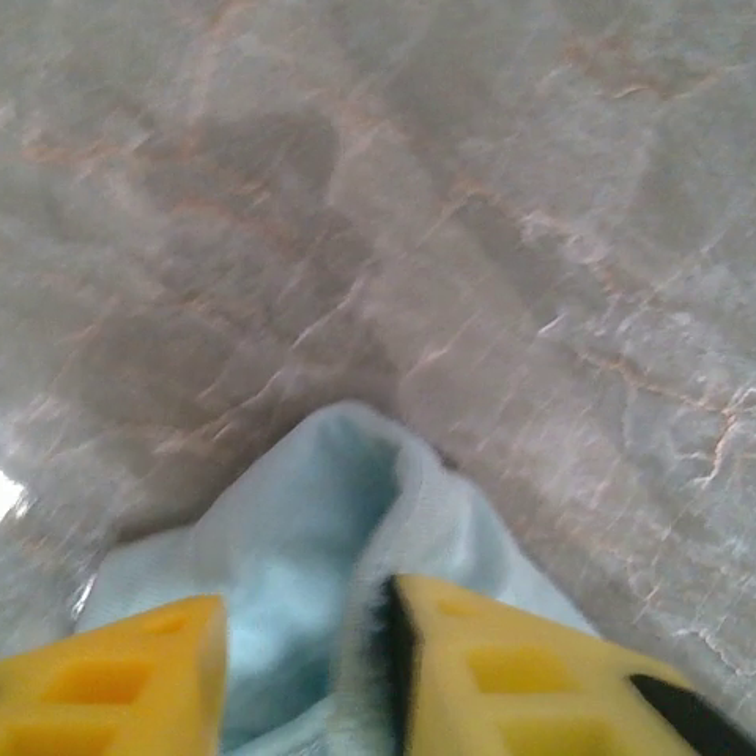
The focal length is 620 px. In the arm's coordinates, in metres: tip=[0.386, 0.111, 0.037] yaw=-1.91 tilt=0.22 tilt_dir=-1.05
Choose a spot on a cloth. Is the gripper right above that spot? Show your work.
Cloth: at (353, 504)
Going straight down, the gripper lands at: (299, 582)
Offset right in the image ≈ 0.009 m
Offset up in the image ≈ 0.010 m
Image right, in the arm's axes = (cos(yaw), sin(yaw)) = (cos(-1.91), sin(-1.91)) = (-0.333, -0.943)
Image up, in the arm's axes = (-sin(yaw), cos(yaw)) = (0.943, -0.333)
Move = offset right × image right + offset up × image up = 0.009 × (-0.333, -0.943) + 0.010 × (0.943, -0.333) = (0.006, -0.012) m
Target = tip + move = (0.386, 0.111) + (0.006, -0.012) = (0.392, 0.099) m
Distance to move = √(0.006² + (-0.012)²) = 0.013 m
Lined up (within 0.02 m)? 0.013 < 0.02, so yes
